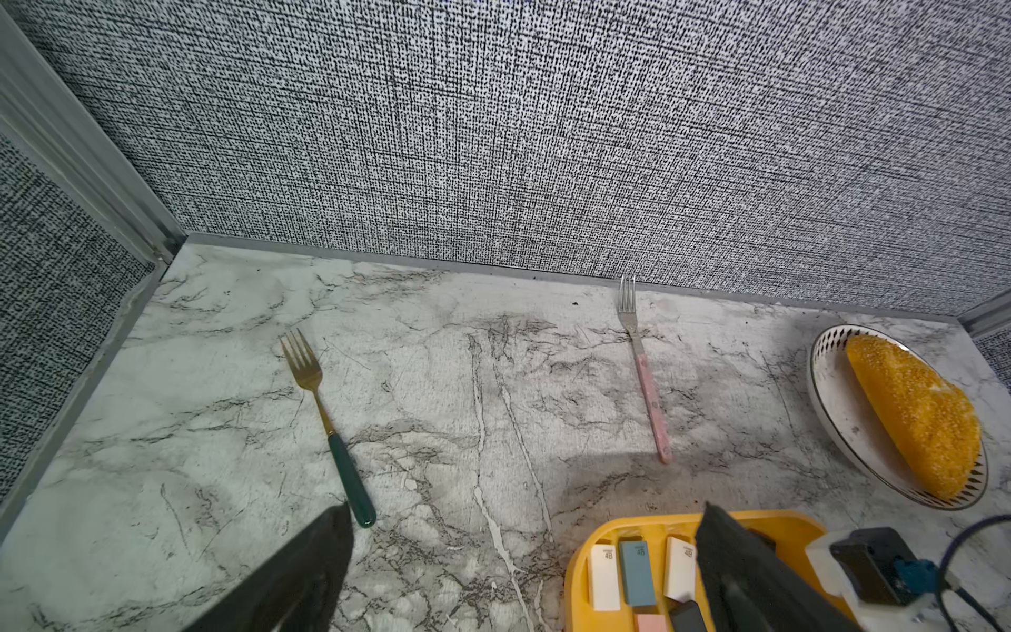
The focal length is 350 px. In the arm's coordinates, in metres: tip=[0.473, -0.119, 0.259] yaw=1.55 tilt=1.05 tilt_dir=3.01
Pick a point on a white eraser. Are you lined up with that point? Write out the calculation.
White eraser: pixel (679, 580)
Spot straight below the gripper: (464, 549)
Offset right in the image ≈ 0.036 m
Offset up in the image ≈ -0.012 m
Image right, in the arm's axes = (cos(yaw), sin(yaw)) = (cos(1.55), sin(1.55)) = (0.021, 1.000)
Image up, in the arm's axes = (-sin(yaw), cos(yaw)) = (-1.000, 0.021)
Move = offset right · image right + offset up · image up = 0.036 · (0.021, 1.000) + (-0.012) · (-1.000, 0.021) = (0.013, 0.036) m
Target = tip + move = (0.473, -0.119) + (0.013, 0.036) = (0.486, -0.083) m
Length of the move = √(0.013² + 0.036²) = 0.038 m
Lined up (within 0.02 m)? 0.038 ≥ 0.02, so no
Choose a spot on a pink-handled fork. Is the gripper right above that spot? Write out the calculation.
Pink-handled fork: pixel (626, 290)
Spot straight below the gripper: (464, 549)
Offset right in the image ≈ 0.188 m
Offset up in the image ≈ 0.270 m
Image right, in the arm's axes = (cos(yaw), sin(yaw)) = (cos(1.55), sin(1.55)) = (0.021, 1.000)
Image up, in the arm's axes = (-sin(yaw), cos(yaw)) = (-1.000, 0.021)
Move = offset right · image right + offset up · image up = 0.188 · (0.021, 1.000) + 0.270 · (-1.000, 0.021) = (-0.266, 0.194) m
Target = tip + move = (0.473, -0.119) + (-0.266, 0.194) = (0.207, 0.075) m
Length of the move = √((-0.266)² + 0.194²) = 0.329 m
Lined up (within 0.02 m)? 0.329 ≥ 0.02, so no
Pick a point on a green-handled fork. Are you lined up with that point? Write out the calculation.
Green-handled fork: pixel (303, 363)
Spot straight below the gripper: (464, 549)
Offset right in the image ≈ -0.169 m
Offset up in the image ≈ 0.147 m
Image right, in the arm's axes = (cos(yaw), sin(yaw)) = (cos(1.55), sin(1.55)) = (0.021, 1.000)
Image up, in the arm's axes = (-sin(yaw), cos(yaw)) = (-1.000, 0.021)
Move = offset right · image right + offset up · image up = -0.169 · (0.021, 1.000) + 0.147 · (-1.000, 0.021) = (-0.151, -0.166) m
Target = tip + move = (0.473, -0.119) + (-0.151, -0.166) = (0.322, -0.285) m
Length of the move = √((-0.151)² + (-0.166)²) = 0.224 m
Lined up (within 0.02 m)? 0.224 ≥ 0.02, so no
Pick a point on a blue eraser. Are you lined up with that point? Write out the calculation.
Blue eraser: pixel (637, 575)
Spot straight below the gripper: (464, 549)
Offset right in the image ≈ 0.143 m
Offset up in the image ≈ -0.018 m
Image right, in the arm's axes = (cos(yaw), sin(yaw)) = (cos(1.55), sin(1.55)) = (0.021, 1.000)
Image up, in the arm's axes = (-sin(yaw), cos(yaw)) = (-1.000, 0.021)
Move = offset right · image right + offset up · image up = 0.143 · (0.021, 1.000) + (-0.018) · (-1.000, 0.021) = (0.021, 0.143) m
Target = tip + move = (0.473, -0.119) + (0.021, 0.143) = (0.494, 0.024) m
Length of the move = √(0.021² + 0.143²) = 0.145 m
Lined up (within 0.02 m)? 0.145 ≥ 0.02, so no
